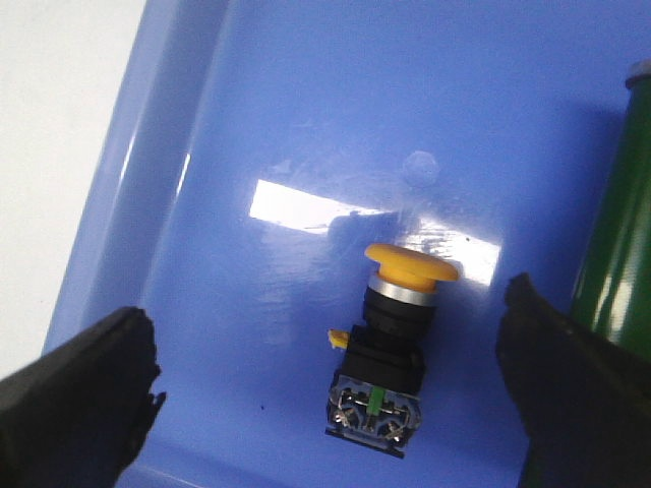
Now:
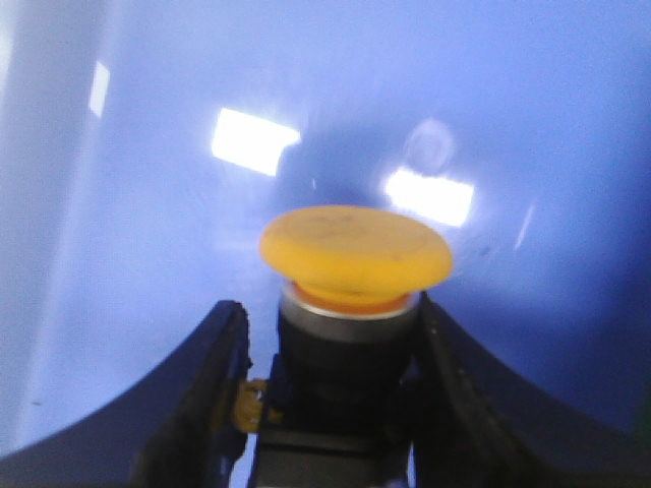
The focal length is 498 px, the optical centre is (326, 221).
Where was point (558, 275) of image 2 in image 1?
[515, 255]
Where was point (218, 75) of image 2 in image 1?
[267, 118]
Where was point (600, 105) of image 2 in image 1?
[536, 132]
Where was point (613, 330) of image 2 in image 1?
[560, 298]
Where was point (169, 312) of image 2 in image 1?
[228, 286]
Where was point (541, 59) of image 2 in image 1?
[491, 101]
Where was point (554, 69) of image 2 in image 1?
[501, 108]
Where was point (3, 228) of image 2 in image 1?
[123, 218]
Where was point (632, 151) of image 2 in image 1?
[562, 164]
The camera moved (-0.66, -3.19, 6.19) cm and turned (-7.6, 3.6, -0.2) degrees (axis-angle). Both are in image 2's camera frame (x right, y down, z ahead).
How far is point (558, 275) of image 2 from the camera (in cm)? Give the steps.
Same point in image 1: (515, 255)
Lens distortion: small
Without the rotation = (515, 255) rotated by (7.6, -3.6, 0.2) degrees = (480, 189)
Disparity in y = 189 − 275 = -86 px
Pixels from centre = 189 − 221 = -32 px
Depth = (focal length × move down − pixels from centre × move ahead) ÷ disparity = (498 × (-3.19) − (-32) × 6.19) ÷ (-86) = (-1588.62 − (-198.08)) ÷ (-86) = -1390.54 ÷ (-86) = 16.2 cm
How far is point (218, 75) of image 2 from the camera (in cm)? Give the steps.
Same point in image 1: (267, 118)
Lens distortion: small
Without the rotation = (267, 118) rotated by (7.6, -3.6, 0.2) degrees = (233, 45)
Disparity in y = 45 − 75 = -30 px
Pixels from centre = 45 − 221 = -176 px
Depth = (focal length × move down − pixels from centre × move ahead) ÷ disparity = (498 × (-3.19) − (-176) × 6.19) ÷ (-30) = (-1588.62 − (-1089.44)) ÷ (-30) = -499.18 ÷ (-30) = 16.6 cm
